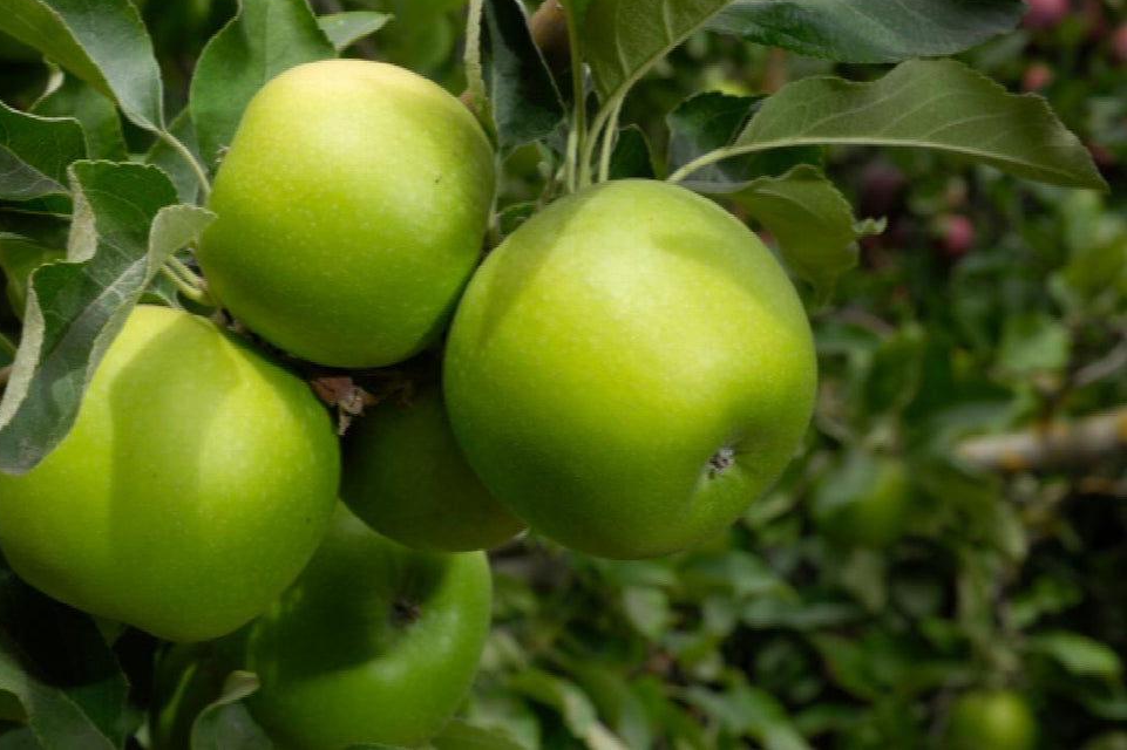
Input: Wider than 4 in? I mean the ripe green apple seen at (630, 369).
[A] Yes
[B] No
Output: [B]
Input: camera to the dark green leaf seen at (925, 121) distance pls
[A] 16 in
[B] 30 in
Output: [A]
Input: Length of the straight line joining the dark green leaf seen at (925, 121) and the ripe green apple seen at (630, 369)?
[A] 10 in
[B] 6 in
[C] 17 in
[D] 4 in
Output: [D]
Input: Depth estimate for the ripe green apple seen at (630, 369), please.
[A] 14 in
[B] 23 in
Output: [A]
